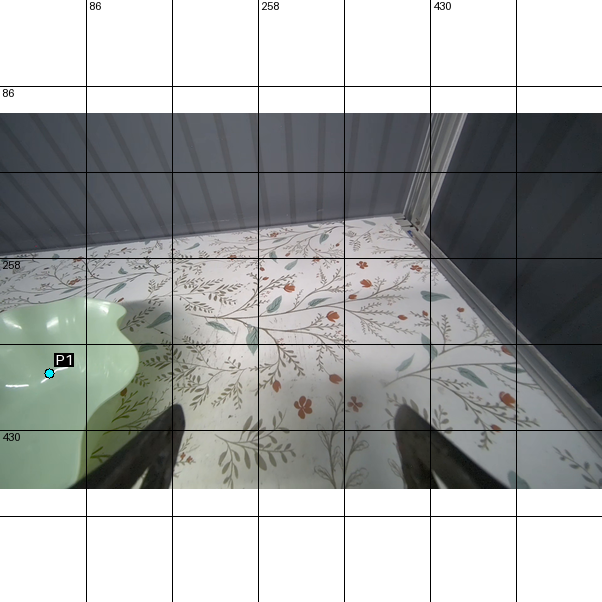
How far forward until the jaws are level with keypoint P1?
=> 10.2 centimetres.
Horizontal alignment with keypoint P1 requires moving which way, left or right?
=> Left.
